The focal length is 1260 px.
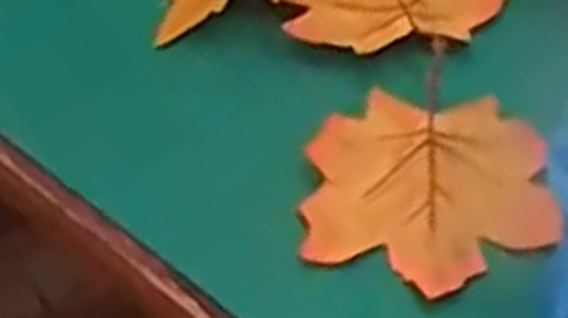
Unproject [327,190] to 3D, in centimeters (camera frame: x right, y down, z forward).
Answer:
(1.6, 1.1, 46.2)

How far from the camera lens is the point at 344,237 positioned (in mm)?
449

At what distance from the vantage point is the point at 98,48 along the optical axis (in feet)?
1.986

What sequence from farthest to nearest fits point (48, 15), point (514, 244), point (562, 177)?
point (48, 15) > point (514, 244) > point (562, 177)

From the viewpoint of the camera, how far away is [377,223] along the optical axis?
0.453 meters

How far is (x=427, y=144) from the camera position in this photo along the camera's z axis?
1.540 ft

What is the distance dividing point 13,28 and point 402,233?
22.9cm

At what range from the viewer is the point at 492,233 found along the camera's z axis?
44.3 centimetres

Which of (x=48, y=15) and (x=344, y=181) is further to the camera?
(x=48, y=15)

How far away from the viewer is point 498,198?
45.2 cm

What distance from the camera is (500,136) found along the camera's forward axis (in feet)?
1.540

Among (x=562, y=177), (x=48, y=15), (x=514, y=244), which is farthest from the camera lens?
(x=48, y=15)

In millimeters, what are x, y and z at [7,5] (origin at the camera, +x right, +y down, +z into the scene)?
(-124, -69, 576)

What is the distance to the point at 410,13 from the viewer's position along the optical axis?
19.62 inches

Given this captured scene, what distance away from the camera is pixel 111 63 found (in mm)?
611

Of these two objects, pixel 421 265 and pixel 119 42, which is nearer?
pixel 421 265

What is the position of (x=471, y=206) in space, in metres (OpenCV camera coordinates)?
(0.068, 0.017, 0.453)

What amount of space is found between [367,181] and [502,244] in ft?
0.184

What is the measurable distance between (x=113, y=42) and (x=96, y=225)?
0.149 meters

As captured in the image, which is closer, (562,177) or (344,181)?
(562,177)

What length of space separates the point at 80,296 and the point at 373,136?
83.8 cm

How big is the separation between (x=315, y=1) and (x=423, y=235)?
0.111 meters
